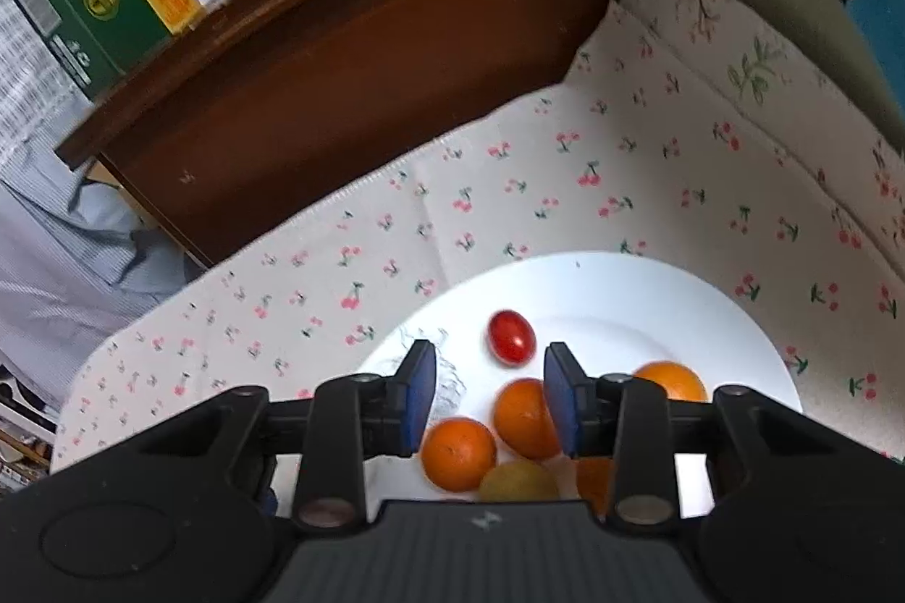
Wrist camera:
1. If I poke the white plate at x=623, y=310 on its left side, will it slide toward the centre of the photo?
no
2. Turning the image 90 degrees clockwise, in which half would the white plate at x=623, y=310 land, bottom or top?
bottom
